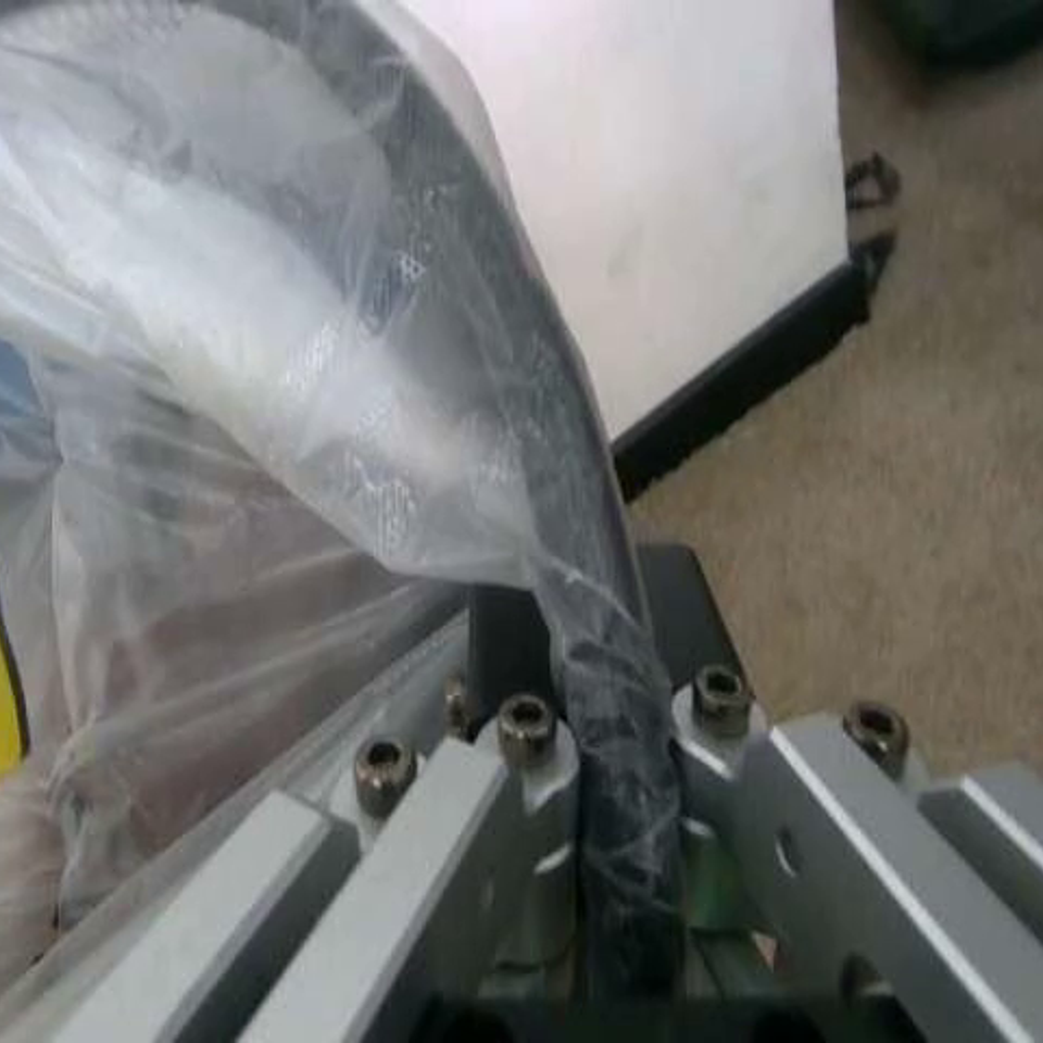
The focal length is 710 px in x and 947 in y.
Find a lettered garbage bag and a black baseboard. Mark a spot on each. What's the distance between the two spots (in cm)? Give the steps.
Lettered garbage bag: pixel (33, 327), depth ≈ 11.7 cm
Black baseboard: pixel (802, 335), depth ≈ 55.9 cm
Offset across the image ≈ 33.9 cm
Depth offset = 55.9 - 11.7 = 44.2 cm
Straight-line distance = √(offset across the image² + depth offset²) = √(33.9² + 44.2²) = 55.7 cm
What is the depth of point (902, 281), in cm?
57.7
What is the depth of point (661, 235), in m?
0.487
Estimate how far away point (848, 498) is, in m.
0.502
